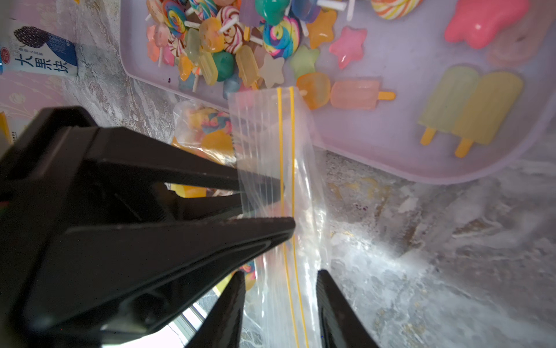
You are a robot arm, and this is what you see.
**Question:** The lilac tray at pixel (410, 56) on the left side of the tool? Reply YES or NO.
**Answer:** NO

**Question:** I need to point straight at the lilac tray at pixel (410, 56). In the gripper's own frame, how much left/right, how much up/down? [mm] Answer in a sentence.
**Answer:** The sideways and vertical offset from the gripper's axis to the lilac tray at pixel (410, 56) is 69 mm right and 92 mm up.

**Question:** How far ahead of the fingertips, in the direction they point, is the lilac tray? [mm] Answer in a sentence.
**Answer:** Ignoring sideways offset, the lilac tray is ahead of the fingertips along the gripper's pointing direction by 56 mm.

